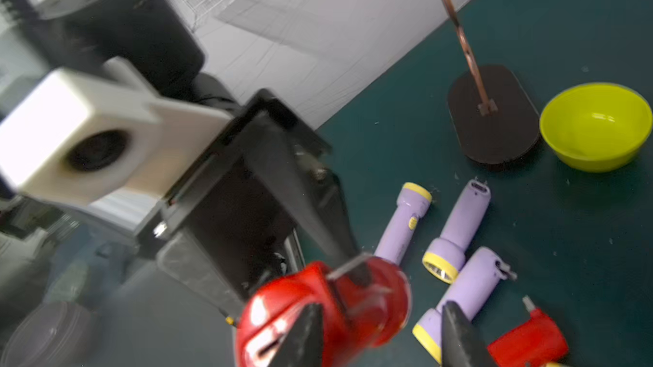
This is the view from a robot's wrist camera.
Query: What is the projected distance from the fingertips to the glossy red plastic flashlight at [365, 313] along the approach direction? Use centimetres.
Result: 1.4 centimetres
